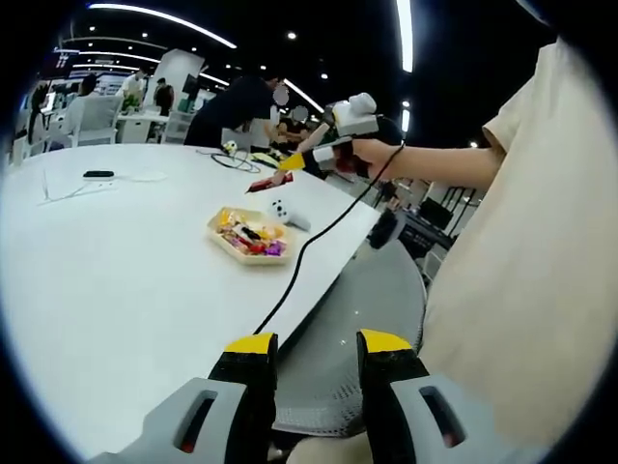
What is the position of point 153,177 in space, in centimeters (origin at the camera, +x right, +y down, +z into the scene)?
(-51.9, -19.4, 48.9)

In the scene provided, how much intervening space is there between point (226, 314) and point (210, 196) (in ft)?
1.401

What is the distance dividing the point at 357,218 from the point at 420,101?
3.619 meters

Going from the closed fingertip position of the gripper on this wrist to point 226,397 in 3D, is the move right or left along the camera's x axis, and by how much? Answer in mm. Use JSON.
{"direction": "left", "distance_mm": 27}

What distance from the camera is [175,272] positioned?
26.9cm

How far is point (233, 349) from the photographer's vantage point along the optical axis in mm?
84

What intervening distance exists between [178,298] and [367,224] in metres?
0.976

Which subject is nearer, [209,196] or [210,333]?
[210,333]

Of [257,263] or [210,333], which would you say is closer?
[210,333]

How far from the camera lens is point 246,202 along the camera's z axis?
0.635 meters

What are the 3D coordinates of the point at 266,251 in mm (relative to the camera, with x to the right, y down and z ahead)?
(-94, 29, 406)

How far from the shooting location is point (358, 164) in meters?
0.347

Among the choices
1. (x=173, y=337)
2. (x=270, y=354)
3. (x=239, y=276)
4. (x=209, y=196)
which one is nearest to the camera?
(x=270, y=354)

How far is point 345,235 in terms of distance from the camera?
2.529 ft

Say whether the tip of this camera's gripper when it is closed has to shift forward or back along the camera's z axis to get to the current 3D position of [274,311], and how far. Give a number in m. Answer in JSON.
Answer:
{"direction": "forward", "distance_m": 0.177}

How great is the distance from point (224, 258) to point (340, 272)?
28.4 centimetres

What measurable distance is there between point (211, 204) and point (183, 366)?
17.77 inches

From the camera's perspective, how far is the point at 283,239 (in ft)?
1.638

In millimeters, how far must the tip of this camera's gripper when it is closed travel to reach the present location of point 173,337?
190

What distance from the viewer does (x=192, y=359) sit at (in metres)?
0.174

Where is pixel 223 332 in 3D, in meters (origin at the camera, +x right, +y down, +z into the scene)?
(-0.118, 0.124, 0.230)

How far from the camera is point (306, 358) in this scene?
0.853ft

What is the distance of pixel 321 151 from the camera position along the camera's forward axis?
0.310m

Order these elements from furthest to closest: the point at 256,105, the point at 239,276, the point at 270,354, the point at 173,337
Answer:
the point at 256,105 → the point at 239,276 → the point at 173,337 → the point at 270,354

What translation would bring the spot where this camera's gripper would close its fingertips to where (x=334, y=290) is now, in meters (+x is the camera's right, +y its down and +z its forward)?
(0.051, 0.072, 0.337)

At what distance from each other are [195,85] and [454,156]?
13.647 feet

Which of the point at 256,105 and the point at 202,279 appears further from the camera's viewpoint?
the point at 256,105
